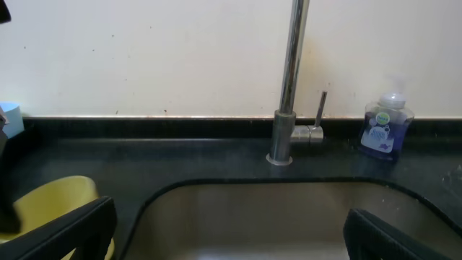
Is it wrong to say that the blue soap bottle at (388, 130) sits right of the chrome faucet from the camera's point of view? Format: JSON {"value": "no"}
With columns numbered from the right edge, is the column shift that would bring the side lever to the centre positive or negative? Format: JSON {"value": "positive"}
In which direction, leftward or rightward from the camera, would a sideways sweep of the blue soap bottle at (388, 130) bring it into contact with the chrome faucet? Format: JSON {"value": "leftward"}
When a scanner sweeps this picture from top to bottom, does it reach the chrome faucet earlier than the blue soap bottle at (388, 130)? Format: JSON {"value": "yes"}
